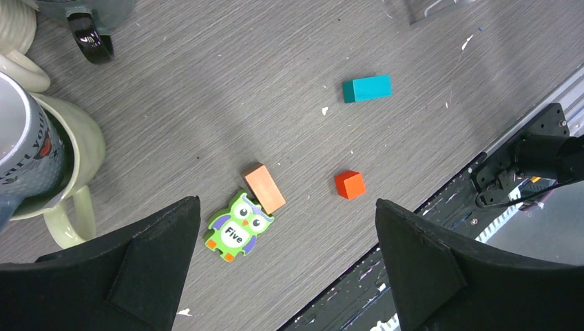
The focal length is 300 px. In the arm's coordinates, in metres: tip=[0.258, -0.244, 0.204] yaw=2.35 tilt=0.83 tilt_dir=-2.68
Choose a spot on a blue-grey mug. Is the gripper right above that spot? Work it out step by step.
Blue-grey mug: at (33, 162)
Spot straight below the gripper: (233, 168)
Gap right in the image ≈ -0.132 m
Gap up in the image ≈ 0.019 m
Image right, in the arm's axes = (cos(yaw), sin(yaw)) = (cos(2.35), sin(2.35)) = (-0.703, 0.711)
Image up, in the arm's axes = (-sin(yaw), cos(yaw)) = (-0.711, -0.703)
Move = gap right × image right + gap up × image up = -0.132 × (-0.703, 0.711) + 0.019 × (-0.711, -0.703) = (0.079, -0.107) m
Target = tip + move = (0.258, -0.244) + (0.079, -0.107) = (0.337, -0.351) m
Distance to move = √(0.079² + (-0.107)²) = 0.133 m
Lined up (within 0.02 m)? 0.133 ≥ 0.02, so no
